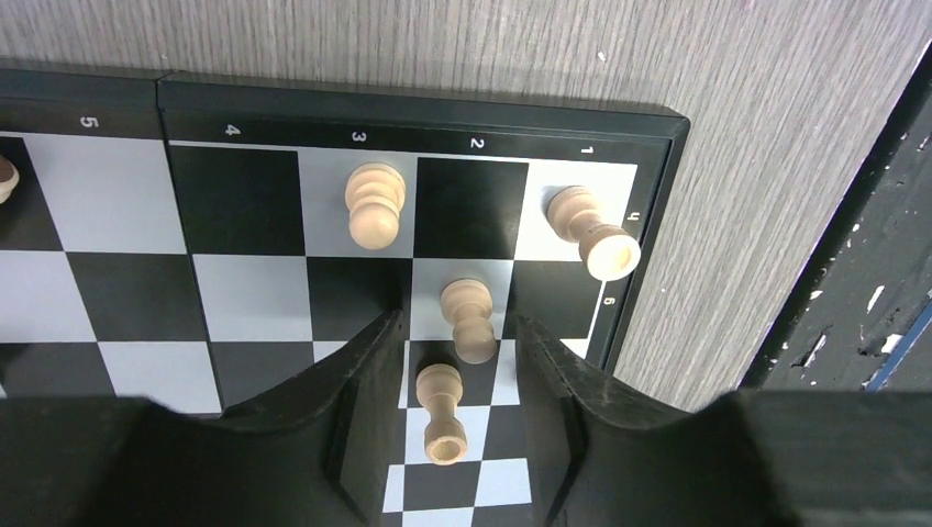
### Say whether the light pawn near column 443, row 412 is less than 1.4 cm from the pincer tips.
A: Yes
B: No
B

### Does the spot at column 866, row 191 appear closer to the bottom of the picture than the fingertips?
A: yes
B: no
B

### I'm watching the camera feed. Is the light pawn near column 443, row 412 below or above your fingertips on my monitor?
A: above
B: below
B

